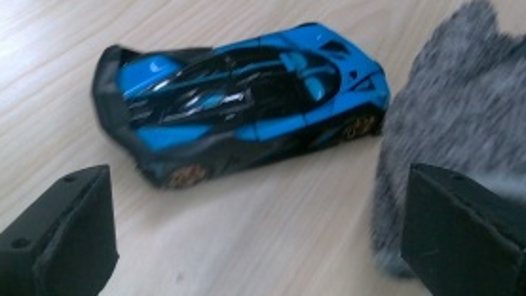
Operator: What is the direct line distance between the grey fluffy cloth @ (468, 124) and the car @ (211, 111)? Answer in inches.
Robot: 3.9 inches
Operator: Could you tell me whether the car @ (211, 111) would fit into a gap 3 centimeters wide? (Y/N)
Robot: N
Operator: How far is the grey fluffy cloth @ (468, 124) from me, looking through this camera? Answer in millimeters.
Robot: 149 millimeters
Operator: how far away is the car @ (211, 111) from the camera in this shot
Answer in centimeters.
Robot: 18.1 centimeters
